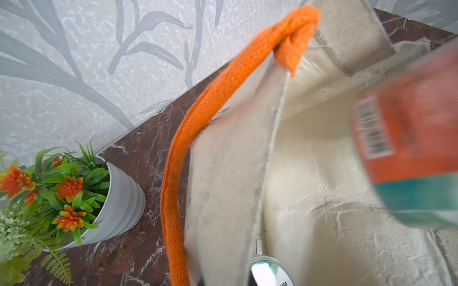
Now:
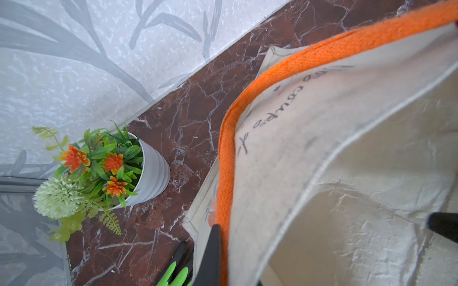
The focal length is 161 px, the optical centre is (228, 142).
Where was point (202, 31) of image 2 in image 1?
[184, 60]
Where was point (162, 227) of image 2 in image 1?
[132, 270]
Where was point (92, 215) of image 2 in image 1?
[32, 258]
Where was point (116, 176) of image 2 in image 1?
[71, 205]
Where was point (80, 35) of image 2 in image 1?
[54, 59]
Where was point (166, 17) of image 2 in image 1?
[147, 45]
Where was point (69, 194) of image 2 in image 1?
[7, 231]
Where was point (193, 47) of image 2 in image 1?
[175, 74]
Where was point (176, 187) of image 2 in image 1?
[151, 218]
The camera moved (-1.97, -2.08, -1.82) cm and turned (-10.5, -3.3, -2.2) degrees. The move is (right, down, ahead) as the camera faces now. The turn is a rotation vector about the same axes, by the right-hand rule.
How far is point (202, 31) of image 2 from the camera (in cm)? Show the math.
Same point in image 1: (184, 60)
Lens distortion: small, but non-square pixels can throw off triangulation
Depth by eye: about 41.4 cm
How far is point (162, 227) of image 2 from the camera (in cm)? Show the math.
Same point in image 1: (132, 270)
Lens distortion: small, but non-square pixels can throw off triangulation
Depth by eye: about 35.0 cm
